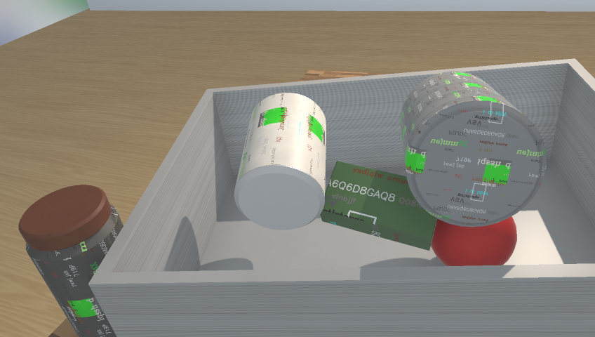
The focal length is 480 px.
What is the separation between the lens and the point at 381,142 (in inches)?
22.19

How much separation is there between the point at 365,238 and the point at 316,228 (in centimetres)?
5.4

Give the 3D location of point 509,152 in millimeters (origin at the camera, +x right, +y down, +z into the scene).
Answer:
(133, -10, 299)

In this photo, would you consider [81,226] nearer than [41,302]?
Yes

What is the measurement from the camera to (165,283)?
1.001 ft

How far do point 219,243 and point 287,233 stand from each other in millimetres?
73

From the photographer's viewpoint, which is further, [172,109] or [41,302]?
[172,109]

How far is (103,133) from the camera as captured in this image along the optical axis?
105.95 inches

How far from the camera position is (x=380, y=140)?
0.562 meters

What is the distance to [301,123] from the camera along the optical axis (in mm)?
409

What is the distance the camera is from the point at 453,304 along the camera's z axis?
0.288 metres

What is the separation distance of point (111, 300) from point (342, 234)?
0.244 metres

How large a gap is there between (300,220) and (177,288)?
0.126 meters

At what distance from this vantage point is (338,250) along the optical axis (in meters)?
0.475

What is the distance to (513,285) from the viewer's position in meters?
0.274

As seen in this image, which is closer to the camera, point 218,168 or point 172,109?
point 218,168

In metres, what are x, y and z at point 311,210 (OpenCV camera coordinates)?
(0.012, 0.034, 0.389)
